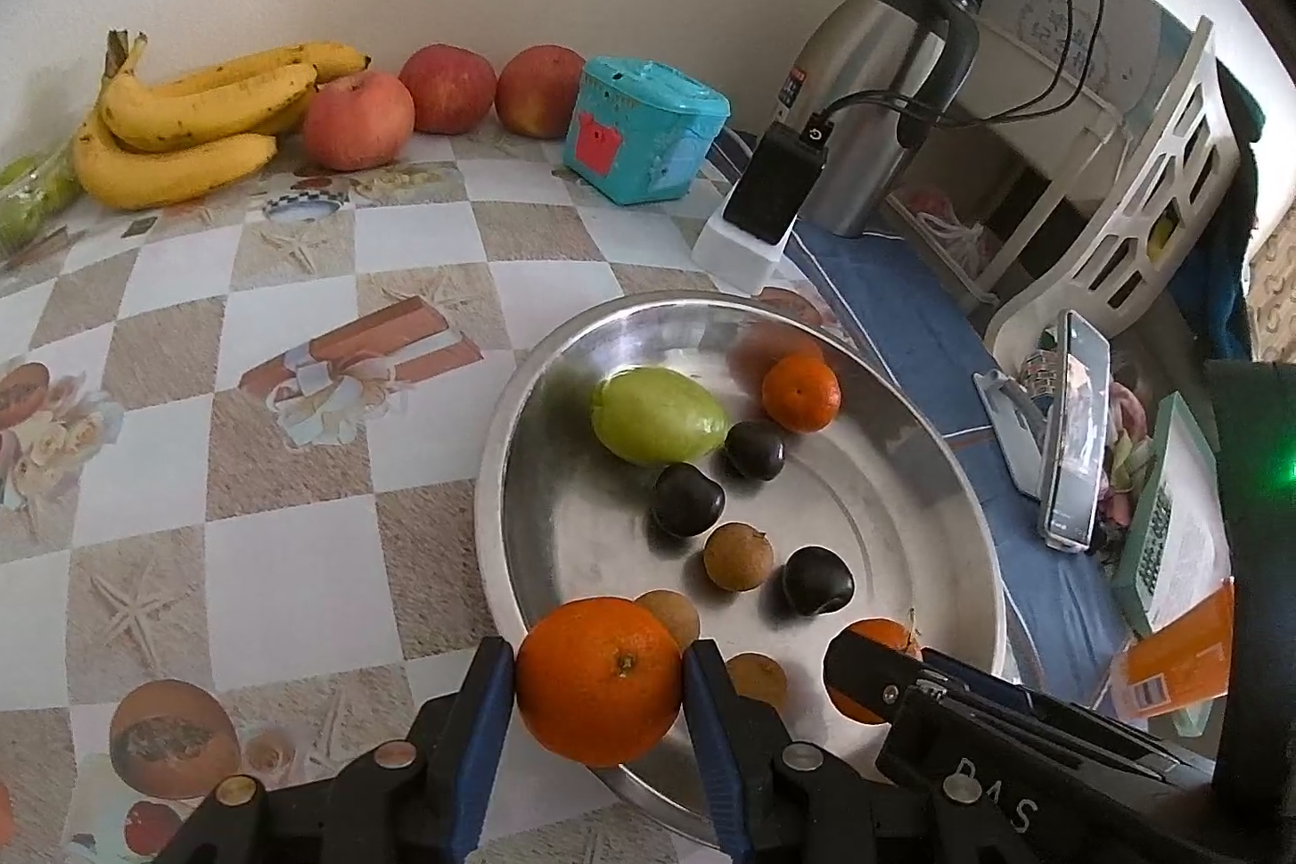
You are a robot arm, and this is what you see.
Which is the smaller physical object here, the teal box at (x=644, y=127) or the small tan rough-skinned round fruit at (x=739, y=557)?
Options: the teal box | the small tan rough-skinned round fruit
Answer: the small tan rough-skinned round fruit
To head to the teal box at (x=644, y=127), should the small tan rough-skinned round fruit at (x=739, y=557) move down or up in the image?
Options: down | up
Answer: up
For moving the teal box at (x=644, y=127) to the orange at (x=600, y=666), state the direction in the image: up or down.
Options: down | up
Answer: down
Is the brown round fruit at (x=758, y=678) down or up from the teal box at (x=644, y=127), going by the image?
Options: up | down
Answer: down
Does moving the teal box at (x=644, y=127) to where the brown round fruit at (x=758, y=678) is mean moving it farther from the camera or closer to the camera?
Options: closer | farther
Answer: closer
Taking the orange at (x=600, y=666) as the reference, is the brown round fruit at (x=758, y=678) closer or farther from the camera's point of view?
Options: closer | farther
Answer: farther
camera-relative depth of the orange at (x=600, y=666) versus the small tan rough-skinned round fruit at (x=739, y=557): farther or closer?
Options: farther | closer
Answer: closer
